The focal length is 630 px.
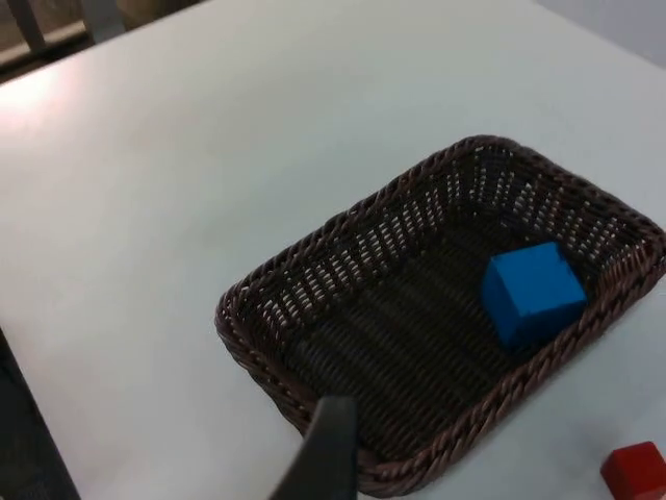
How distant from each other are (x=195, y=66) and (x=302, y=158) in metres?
0.209

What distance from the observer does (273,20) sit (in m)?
0.790

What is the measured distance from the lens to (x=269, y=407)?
0.464 metres

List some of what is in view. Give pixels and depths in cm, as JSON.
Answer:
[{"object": "basket", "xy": [234, 314], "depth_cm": 43.7}, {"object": "cube", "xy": [533, 291], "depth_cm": 43.7}]

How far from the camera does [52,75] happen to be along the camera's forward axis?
29.04 inches

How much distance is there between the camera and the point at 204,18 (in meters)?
0.801

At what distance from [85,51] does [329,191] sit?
0.384m

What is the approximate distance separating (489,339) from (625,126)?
306 mm

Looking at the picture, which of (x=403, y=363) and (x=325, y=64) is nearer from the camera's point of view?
(x=403, y=363)

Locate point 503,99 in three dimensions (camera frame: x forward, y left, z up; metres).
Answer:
(0.674, -0.181, 0.178)

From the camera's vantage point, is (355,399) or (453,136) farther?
(453,136)

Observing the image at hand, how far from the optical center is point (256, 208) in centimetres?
59.1

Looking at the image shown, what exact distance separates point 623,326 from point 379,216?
207 millimetres

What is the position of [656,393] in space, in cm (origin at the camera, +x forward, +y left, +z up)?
(45.8, -23.2, -8.9)

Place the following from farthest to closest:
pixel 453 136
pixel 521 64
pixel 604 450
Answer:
1. pixel 521 64
2. pixel 453 136
3. pixel 604 450

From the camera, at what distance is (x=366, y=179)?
1.996ft

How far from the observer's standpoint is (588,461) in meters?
0.429

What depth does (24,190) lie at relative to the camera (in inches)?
24.43
